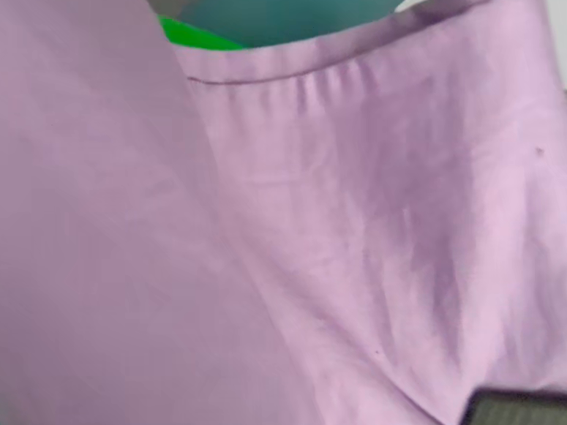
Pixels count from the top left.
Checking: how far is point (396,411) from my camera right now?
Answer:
Roughly 155 mm from the viewpoint.
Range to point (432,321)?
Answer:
I'd say 158 mm.
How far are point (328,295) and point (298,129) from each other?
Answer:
I'd say 49 mm.
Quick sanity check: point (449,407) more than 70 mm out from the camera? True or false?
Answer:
True.
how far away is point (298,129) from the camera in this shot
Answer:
Point (298,129) sits about 158 mm away.
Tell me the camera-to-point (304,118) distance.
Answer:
159 mm, roughly.
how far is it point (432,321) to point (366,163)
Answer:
roughly 49 mm
